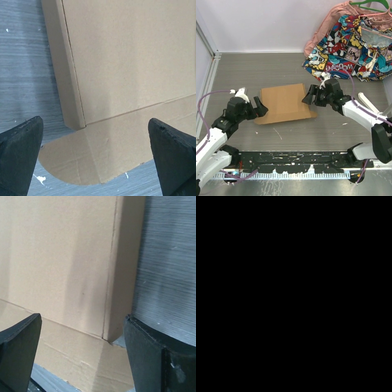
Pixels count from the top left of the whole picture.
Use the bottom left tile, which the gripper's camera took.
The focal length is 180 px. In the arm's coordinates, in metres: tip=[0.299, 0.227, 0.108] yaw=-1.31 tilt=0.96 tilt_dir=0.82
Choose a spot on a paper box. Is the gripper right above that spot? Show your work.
Paper box: at (48, 257)
Going straight down, the gripper lands at: (102, 311)
Gap right in the picture ≈ -0.076 m
Gap up in the picture ≈ 0.059 m
Picture right, in the arm's axes = (cos(yaw), sin(yaw)) = (cos(-1.31), sin(-1.31)) = (0.258, -0.966)
Picture up, in the arm's axes = (-sin(yaw), cos(yaw)) = (0.966, 0.258)
Move = gap right · picture right + gap up · picture up = -0.076 · (0.258, -0.966) + 0.059 · (0.966, 0.258) = (0.037, 0.089) m
New position = tip + move = (0.299, 0.227) + (0.037, 0.089) = (0.336, 0.316) m
Length of the move = √(0.037² + 0.089²) = 0.096 m
Lined up (within 0.02 m)? 0.096 ≥ 0.02, so no
